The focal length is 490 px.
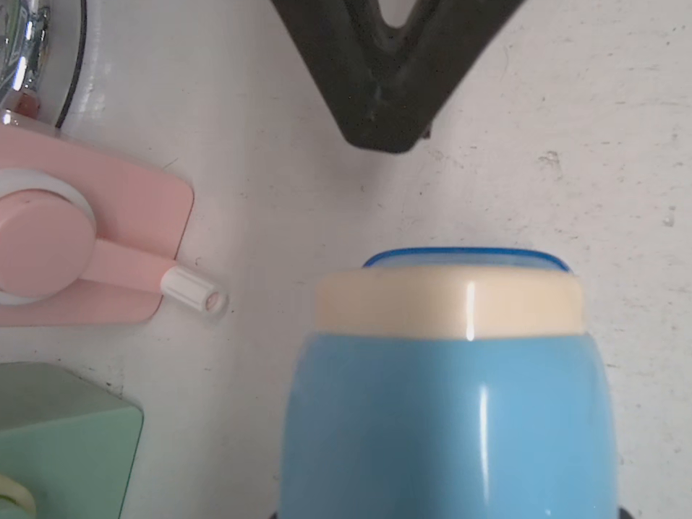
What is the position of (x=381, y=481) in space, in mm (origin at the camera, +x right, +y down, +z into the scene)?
(5, 28, 68)

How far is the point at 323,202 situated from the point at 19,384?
0.408 feet

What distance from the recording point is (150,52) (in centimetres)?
22.1

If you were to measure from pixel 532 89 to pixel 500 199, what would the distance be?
0.114 ft

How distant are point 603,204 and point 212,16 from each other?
16.9 centimetres

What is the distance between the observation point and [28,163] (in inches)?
5.79

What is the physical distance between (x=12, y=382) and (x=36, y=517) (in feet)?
0.153

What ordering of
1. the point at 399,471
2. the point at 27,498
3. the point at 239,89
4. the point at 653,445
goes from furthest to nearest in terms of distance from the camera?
1. the point at 239,89
2. the point at 27,498
3. the point at 653,445
4. the point at 399,471

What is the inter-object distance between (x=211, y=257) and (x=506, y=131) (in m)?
0.120

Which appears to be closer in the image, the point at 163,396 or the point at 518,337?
the point at 518,337

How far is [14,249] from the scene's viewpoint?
143 millimetres

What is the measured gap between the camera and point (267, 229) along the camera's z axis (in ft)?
0.614

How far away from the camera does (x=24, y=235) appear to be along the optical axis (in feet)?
0.471

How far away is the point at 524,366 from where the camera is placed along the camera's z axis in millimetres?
67

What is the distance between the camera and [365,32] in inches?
3.52

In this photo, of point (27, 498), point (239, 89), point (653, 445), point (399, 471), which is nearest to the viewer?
point (399, 471)

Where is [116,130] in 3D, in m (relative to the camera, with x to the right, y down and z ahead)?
(-0.098, -0.053, 0.227)

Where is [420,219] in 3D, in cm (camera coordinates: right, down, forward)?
(2.6, -1.2, 16.0)

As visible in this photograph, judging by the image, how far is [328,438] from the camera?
7.4cm

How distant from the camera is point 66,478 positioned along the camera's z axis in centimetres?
18.0

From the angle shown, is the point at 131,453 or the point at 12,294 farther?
the point at 131,453

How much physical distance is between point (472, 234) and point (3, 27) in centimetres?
22.9
